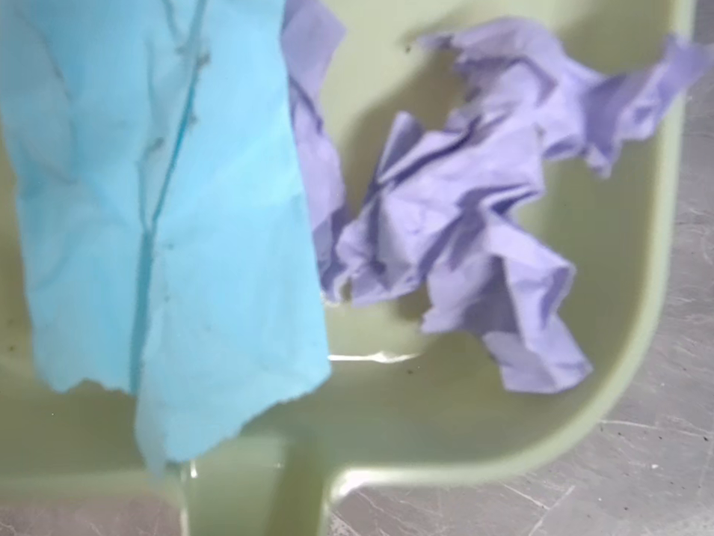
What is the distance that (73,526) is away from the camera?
39.0 cm

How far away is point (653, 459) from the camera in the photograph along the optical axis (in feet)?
1.159

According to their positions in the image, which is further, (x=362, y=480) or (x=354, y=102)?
(x=354, y=102)

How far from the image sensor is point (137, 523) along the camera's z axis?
1.260 feet

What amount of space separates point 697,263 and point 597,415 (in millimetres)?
326

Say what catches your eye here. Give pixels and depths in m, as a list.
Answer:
- light blue strip (157, 161): 0.062 m
- lilac scrap (460, 215): 0.092 m

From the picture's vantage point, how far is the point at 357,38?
0.095 m

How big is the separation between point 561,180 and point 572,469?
0.305 m

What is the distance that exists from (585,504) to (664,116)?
32.3cm

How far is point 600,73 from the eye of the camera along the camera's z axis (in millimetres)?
100

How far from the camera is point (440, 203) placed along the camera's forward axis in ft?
0.298

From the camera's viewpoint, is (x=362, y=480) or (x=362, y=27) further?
(x=362, y=27)

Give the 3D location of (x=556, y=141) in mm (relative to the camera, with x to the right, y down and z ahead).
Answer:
(31, -19, 94)

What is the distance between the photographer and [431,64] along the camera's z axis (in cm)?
9.8

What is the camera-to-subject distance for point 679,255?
368 millimetres

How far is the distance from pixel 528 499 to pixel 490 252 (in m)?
0.316

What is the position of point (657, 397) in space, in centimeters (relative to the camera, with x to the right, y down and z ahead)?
(17.9, 7.6, 35.8)
